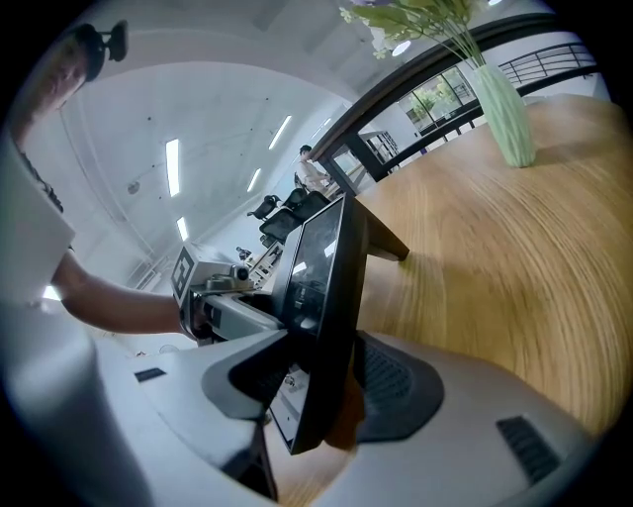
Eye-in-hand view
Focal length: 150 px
The distance between the lens and pixel (424, 328) is 0.09 m.
Pixel (402, 325) and pixel (423, 370) sit about 0.07 m from each other.
Going straight from the phone @ (321, 288) to pixel (424, 328) covers 0.08 m.
Measured from the camera, the farther of pixel (239, 180) and the phone @ (321, 288) is pixel (239, 180).
Pixel (377, 203) lies at roughly 0.34 m from the camera.
Measured from the camera, the farther of pixel (402, 325) and pixel (423, 370) is pixel (402, 325).
From where the picture was taken, pixel (302, 244) is about 0.13 m away.
The depth of pixel (291, 253) is 0.14 m.
